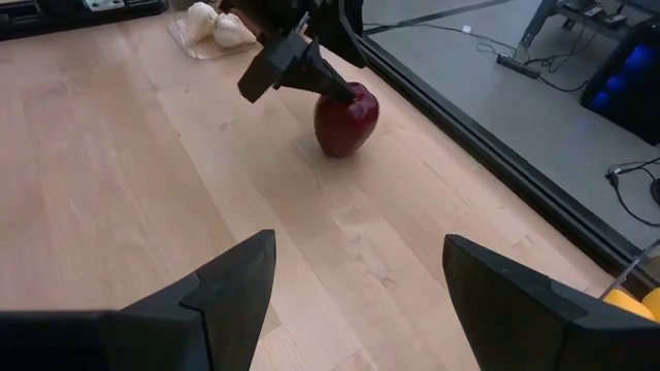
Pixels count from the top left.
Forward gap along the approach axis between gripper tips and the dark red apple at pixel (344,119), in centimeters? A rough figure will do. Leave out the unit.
25
